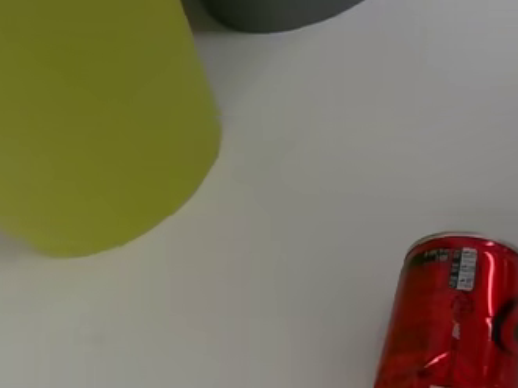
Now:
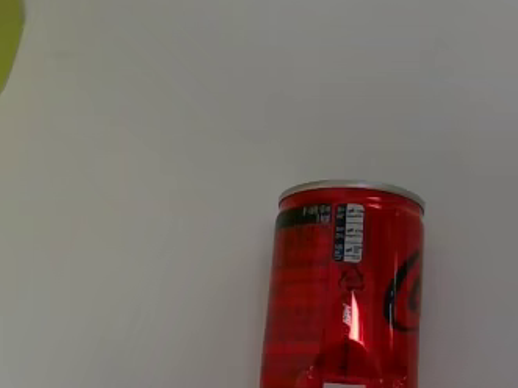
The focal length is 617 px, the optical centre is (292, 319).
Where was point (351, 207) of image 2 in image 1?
[466, 250]
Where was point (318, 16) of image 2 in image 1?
[449, 151]
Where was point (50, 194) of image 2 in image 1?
[215, 266]
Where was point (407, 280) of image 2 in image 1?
[513, 314]
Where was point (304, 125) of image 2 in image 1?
[431, 225]
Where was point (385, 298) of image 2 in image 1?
[492, 322]
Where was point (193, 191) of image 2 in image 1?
[331, 268]
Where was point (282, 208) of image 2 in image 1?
[407, 259]
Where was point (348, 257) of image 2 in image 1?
[461, 286]
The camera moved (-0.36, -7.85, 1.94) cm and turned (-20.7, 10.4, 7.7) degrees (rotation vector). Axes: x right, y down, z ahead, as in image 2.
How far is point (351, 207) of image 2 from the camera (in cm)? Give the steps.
Match in image 1: (466, 250)
Lens distortion: small
Corrected for the turn = (466, 250) rotated by (20.7, -10.4, -7.7) degrees = (335, -8)
Parallax in y = -8 - 207 = -215 px
Pixels from centre = -8 - 319 = -327 px
Depth = (focal length · move down - pixels from centre · move ahead) / parallax = (617 · (-7.85) - (-327) · 1.94) / (-215) = (-4843.45 - (-634.38)) / (-215) = -4209.07 / (-215) = 19.6 cm
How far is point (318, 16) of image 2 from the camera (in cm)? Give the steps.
Match in image 1: (449, 151)
Lens distortion: small
Corrected for the turn = (449, 151) rotated by (20.7, -10.4, -7.7) degrees = (307, -135)
Parallax in y = -135 - 16 = -151 px
Pixels from centre = -135 - 319 = -454 px
Depth = (focal length · move down - pixels from centre · move ahead) / parallax = (617 · (-7.85) - (-454) · 1.94) / (-151) = (-4843.45 - (-880.76)) / (-151) = -3962.69 / (-151) = 26.2 cm
